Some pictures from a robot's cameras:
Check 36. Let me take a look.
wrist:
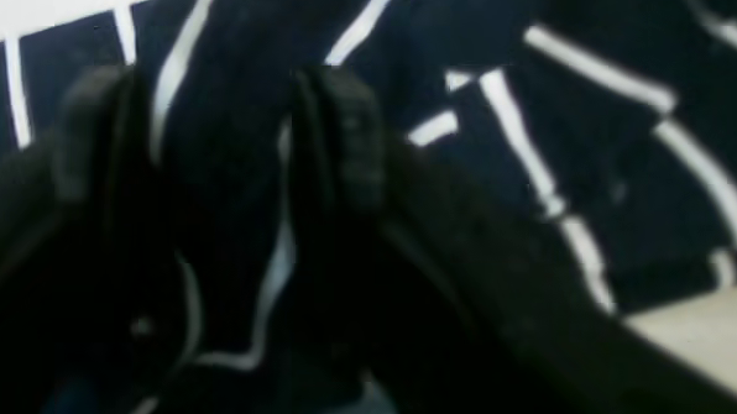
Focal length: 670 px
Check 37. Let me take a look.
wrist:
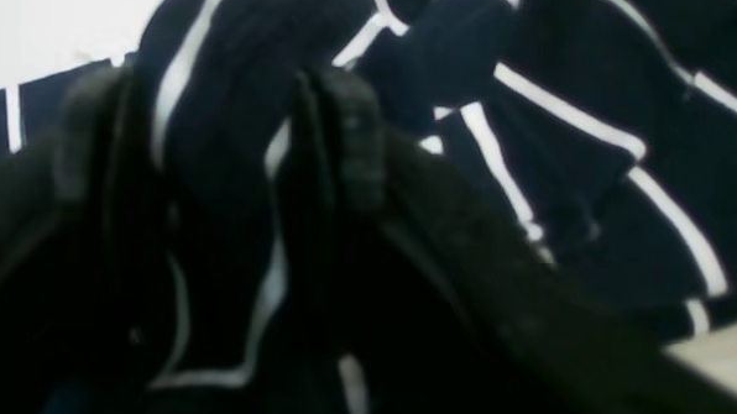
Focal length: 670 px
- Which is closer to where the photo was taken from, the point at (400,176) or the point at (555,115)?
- The point at (400,176).
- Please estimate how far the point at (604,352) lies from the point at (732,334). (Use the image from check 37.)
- 13.7 cm.
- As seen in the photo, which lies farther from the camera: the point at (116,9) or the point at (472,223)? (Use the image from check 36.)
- The point at (116,9).
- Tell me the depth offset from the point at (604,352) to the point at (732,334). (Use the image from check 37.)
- 11.9 cm.
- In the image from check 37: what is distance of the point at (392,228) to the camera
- 8.0 cm.
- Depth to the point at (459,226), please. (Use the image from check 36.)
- 7.7 cm.
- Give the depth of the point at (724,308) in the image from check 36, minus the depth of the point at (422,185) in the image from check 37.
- 10.0 cm.
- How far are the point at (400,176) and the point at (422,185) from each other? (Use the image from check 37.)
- 0.3 cm.
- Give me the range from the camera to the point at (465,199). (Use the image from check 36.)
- 8.1 cm.
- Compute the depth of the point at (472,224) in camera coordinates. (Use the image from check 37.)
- 7.9 cm.
